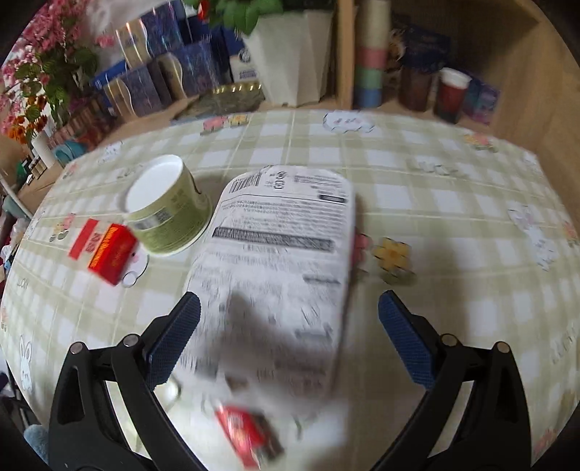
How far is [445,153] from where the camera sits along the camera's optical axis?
0.236 meters

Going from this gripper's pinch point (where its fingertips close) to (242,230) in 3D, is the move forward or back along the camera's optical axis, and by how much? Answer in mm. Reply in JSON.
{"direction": "forward", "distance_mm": 21}

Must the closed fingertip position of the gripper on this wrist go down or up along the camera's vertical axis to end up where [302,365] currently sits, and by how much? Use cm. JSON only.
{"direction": "down", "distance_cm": 4.2}

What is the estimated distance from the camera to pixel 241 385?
0.108m

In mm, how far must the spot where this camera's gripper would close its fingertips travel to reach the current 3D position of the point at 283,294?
7

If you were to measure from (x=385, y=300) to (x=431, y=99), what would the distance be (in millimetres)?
487

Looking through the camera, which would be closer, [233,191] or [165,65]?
[233,191]

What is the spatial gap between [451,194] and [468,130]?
225 mm

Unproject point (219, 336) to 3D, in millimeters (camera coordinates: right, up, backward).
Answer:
(-44, -65, -124)

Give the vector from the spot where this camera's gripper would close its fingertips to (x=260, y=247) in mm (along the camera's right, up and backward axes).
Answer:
(-21, 27, -16)

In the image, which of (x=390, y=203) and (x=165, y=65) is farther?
(x=165, y=65)

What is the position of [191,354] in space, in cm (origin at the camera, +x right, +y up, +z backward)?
(-6.4, -7.9, -11.9)

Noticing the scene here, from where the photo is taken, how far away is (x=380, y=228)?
0.176 m

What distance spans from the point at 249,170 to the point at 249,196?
0.086 metres

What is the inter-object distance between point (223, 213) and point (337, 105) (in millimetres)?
341

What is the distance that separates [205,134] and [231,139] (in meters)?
0.058

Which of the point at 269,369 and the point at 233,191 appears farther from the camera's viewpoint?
the point at 233,191

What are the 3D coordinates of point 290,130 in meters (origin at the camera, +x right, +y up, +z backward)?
(0.000, 0.136, -0.276)

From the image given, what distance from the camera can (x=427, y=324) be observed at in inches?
2.85

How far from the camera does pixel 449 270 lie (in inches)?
5.77

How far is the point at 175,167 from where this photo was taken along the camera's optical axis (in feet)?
0.529

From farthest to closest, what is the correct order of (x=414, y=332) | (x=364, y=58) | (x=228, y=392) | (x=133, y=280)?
1. (x=364, y=58)
2. (x=133, y=280)
3. (x=228, y=392)
4. (x=414, y=332)

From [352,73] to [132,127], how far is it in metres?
0.601

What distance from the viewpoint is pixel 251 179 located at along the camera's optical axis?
0.538 feet

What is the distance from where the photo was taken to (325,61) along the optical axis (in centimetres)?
32.1

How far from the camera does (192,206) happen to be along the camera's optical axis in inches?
6.83

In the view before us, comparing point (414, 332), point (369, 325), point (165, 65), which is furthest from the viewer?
point (165, 65)
